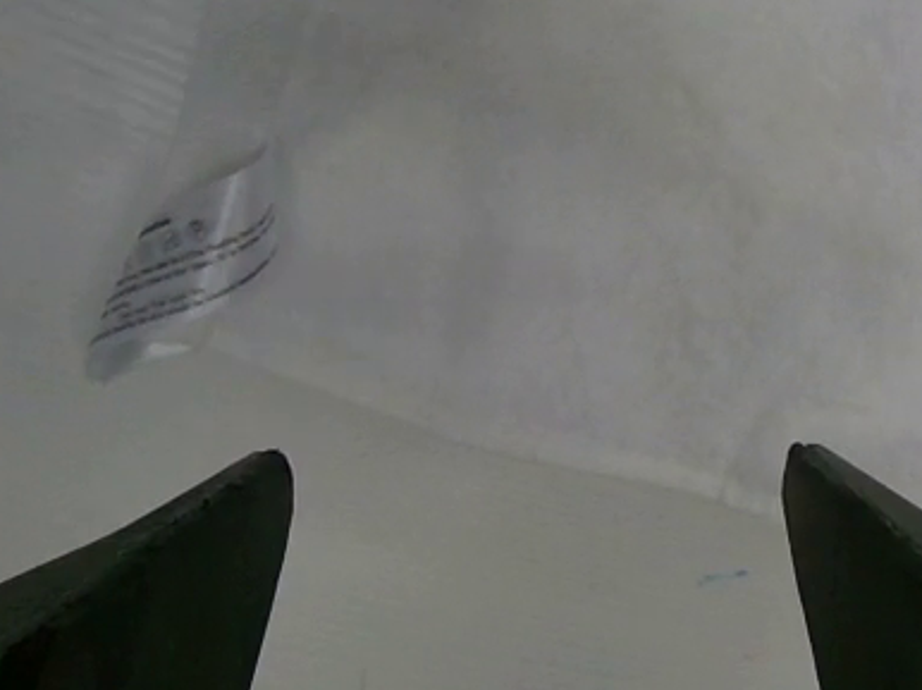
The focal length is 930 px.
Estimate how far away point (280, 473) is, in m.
0.144
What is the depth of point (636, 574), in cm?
27.8
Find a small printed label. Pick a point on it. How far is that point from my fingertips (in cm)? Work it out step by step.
Where the fingertips would meet: pixel (539, 460), depth ~ 14.8 cm
Small printed label: pixel (211, 239), depth ~ 21.4 cm
Ahead = object depth - fingertip depth = 21.4 - 14.8 = 6.6 cm
Right of the fingertips ~ -7.9 cm
Down from the fingertips ~ -4.0 cm
Distance = sqrt(ahead**2 + right**2 + down**2) = sqrt(6.6**2 + (-7.9)**2 + (-4.0)**2) = 11.0 cm
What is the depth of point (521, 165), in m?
0.220
